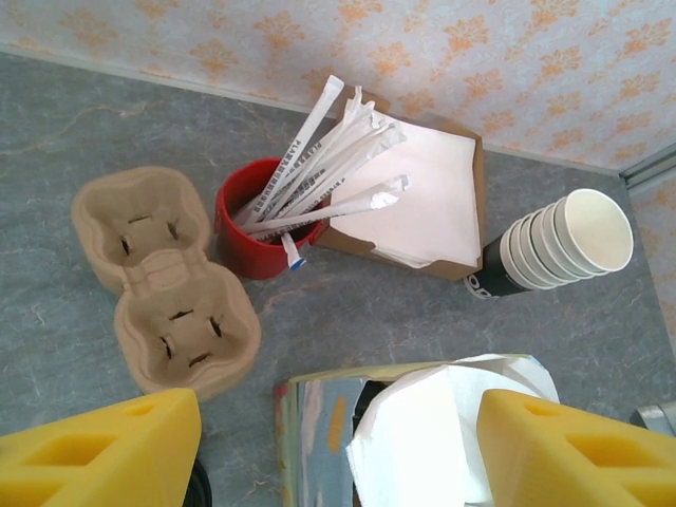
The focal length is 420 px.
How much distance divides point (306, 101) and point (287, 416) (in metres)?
0.428

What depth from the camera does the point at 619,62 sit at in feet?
1.781

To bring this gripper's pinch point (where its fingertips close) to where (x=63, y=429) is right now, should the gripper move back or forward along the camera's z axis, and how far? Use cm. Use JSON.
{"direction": "back", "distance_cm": 2.2}

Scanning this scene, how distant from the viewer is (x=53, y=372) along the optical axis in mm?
391

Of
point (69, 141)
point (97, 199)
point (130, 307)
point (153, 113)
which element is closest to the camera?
point (130, 307)

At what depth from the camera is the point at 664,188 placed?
2.451 ft

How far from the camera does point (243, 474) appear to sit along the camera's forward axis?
0.414 meters

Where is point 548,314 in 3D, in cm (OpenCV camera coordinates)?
(31.5, 8.7, 60.4)

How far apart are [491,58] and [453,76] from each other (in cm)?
5.1

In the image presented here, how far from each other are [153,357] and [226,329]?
0.216ft

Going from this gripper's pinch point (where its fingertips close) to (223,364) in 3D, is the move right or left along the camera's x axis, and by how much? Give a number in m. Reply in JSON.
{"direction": "left", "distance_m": 0.089}

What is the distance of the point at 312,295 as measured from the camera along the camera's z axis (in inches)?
19.63

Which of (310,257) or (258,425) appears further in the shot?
(310,257)

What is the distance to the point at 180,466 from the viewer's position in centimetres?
8.4

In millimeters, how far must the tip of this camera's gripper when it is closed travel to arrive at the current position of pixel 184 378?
276

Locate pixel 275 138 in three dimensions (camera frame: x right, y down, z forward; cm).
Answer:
(-7.7, -15.4, 55.3)

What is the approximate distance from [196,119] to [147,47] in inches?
3.98

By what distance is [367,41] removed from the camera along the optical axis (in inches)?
19.86

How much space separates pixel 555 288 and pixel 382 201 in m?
0.415

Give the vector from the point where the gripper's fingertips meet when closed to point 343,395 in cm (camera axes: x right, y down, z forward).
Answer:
(0.5, 4.1, 12.8)

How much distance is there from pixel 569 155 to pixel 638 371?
1.236 feet

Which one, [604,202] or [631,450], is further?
[604,202]

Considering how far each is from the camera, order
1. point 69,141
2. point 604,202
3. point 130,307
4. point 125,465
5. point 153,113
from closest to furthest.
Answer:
point 125,465 → point 130,307 → point 604,202 → point 69,141 → point 153,113

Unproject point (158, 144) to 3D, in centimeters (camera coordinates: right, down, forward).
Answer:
(-21.0, -13.3, 49.9)

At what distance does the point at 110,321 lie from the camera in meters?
0.420

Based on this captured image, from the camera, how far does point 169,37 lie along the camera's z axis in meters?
0.491

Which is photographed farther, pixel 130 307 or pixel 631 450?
pixel 130 307
